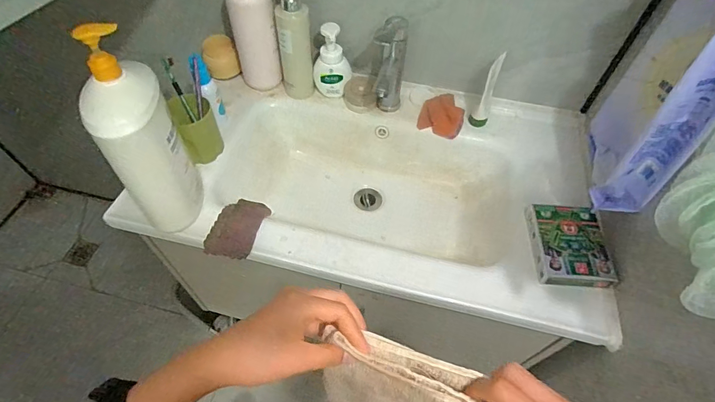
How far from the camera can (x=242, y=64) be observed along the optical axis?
801 millimetres

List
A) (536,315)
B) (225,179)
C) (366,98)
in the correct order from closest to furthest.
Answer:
(536,315), (225,179), (366,98)

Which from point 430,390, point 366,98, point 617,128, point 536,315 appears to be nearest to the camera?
point 430,390

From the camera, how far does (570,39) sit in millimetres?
689

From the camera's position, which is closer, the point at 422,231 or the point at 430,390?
the point at 430,390

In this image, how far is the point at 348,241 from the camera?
61.1cm

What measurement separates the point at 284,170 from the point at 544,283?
1.822 ft

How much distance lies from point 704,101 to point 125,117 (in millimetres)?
691

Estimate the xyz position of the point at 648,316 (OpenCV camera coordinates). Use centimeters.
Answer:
(37.5, 14.9, 48.6)

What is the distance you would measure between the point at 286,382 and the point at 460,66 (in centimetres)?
111.9

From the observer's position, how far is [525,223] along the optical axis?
0.638 meters

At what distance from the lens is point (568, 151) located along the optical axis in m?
0.754

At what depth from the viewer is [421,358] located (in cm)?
31.4

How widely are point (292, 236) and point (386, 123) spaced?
0.331 m

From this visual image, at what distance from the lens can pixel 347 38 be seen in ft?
2.585

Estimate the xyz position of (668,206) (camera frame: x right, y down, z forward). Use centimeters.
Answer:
(23.7, 0.4, 28.7)

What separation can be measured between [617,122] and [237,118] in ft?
2.303

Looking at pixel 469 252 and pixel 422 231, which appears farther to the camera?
pixel 422 231

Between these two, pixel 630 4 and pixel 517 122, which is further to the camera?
pixel 517 122

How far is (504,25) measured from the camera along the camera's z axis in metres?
0.695

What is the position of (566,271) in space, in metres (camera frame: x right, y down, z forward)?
(0.308, 0.104, 0.557)

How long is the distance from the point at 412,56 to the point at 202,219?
1.709 feet

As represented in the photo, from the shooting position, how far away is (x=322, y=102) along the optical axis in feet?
2.741
